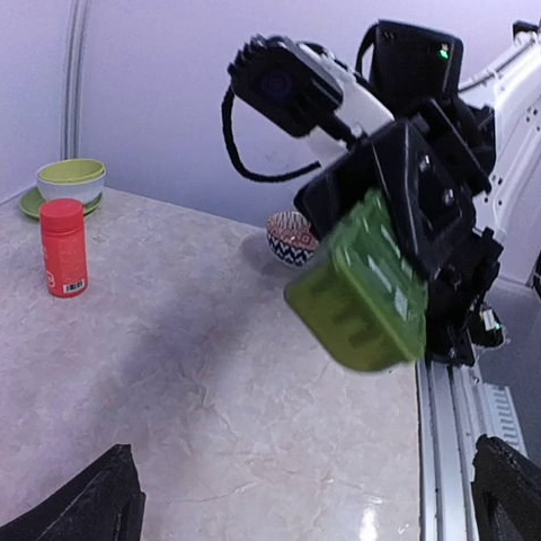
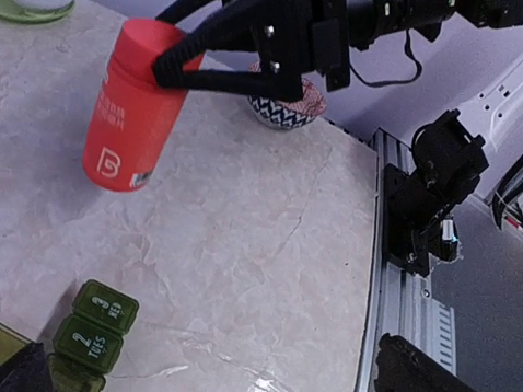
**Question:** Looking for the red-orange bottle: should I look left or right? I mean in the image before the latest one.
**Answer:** Left.

